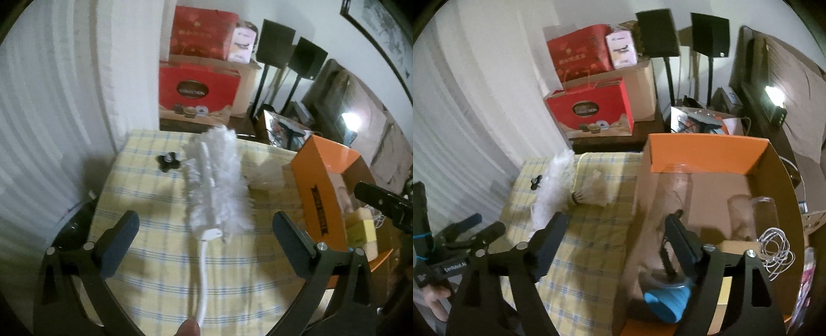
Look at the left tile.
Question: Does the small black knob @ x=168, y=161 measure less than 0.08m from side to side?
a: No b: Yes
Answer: b

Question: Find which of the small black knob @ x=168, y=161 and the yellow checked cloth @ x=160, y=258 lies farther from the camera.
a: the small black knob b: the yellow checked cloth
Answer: a

